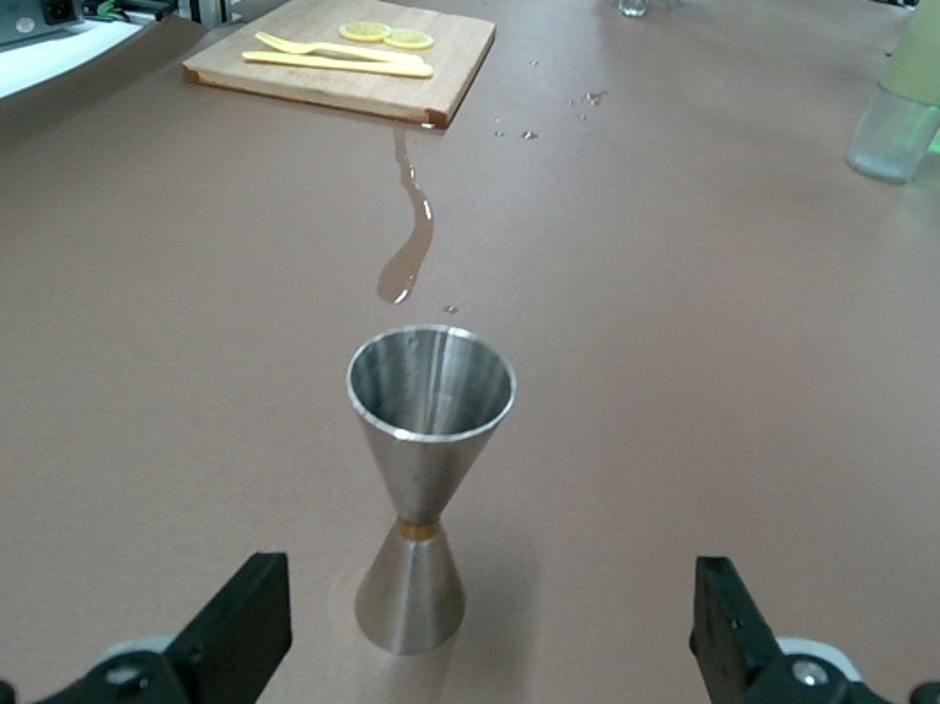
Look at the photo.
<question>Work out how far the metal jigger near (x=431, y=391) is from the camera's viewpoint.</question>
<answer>22 centimetres</answer>
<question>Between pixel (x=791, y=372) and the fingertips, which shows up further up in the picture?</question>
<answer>pixel (x=791, y=372)</answer>
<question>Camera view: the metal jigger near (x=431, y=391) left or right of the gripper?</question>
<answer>left</answer>
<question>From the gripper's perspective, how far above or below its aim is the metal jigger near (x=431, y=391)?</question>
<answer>up 3 centimetres</answer>
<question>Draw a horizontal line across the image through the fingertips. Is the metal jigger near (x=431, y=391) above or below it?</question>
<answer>above</answer>
